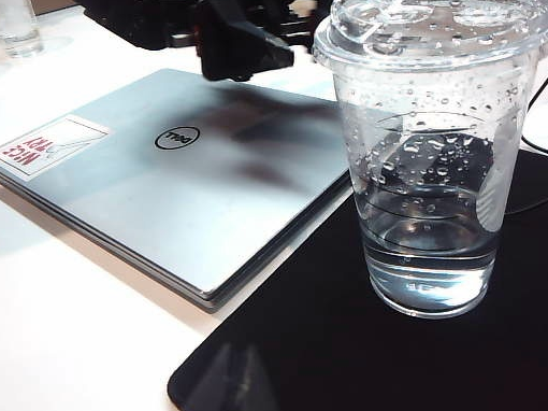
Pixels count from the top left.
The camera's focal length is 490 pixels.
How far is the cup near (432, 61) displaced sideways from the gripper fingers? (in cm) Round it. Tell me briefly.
Just about 6 centimeters right.

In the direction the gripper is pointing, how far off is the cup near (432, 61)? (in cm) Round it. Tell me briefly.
The cup near (432, 61) is 10 centimeters ahead.

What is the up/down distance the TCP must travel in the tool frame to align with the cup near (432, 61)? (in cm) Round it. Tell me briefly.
Move 3 centimeters up.

